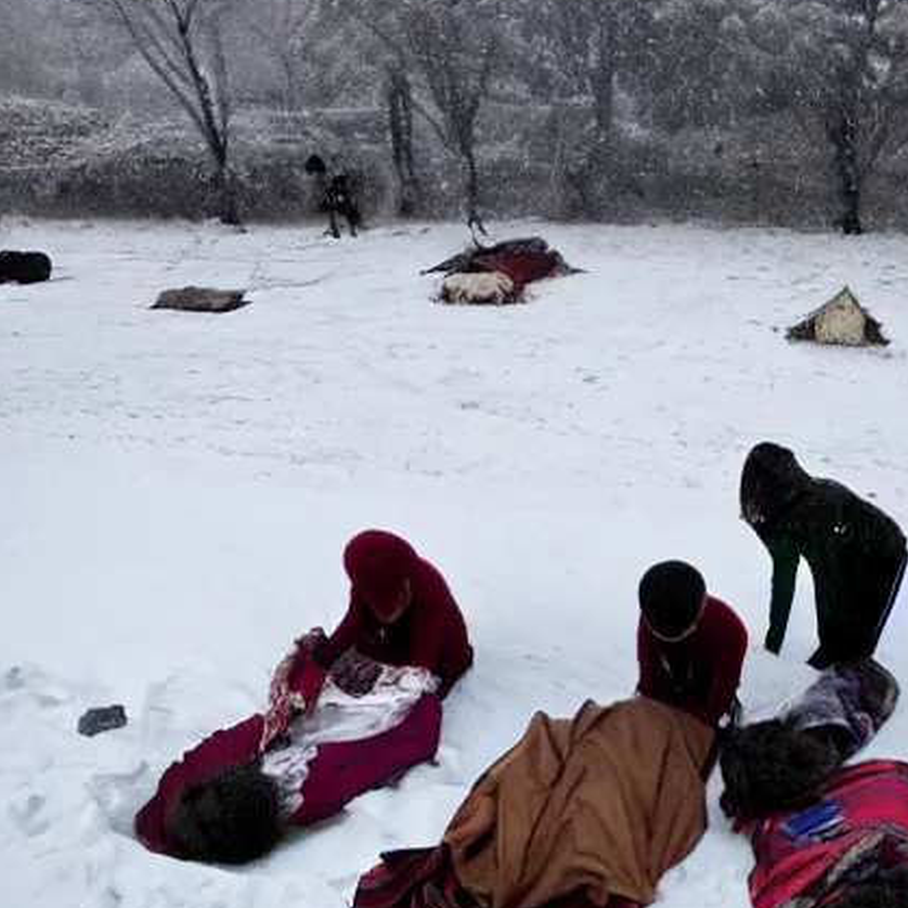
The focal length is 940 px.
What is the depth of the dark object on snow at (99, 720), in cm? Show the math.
Edge pixels: (76, 728), (126, 713)
True span ~ 20.6 cm
Apparent span = sqrt((126 - 76)**2 + (728 - 713)**2) = 52 px
Distance from the camera = focal length * true span / apparent span = 940 * 20.6 / 52 = 372.4 cm
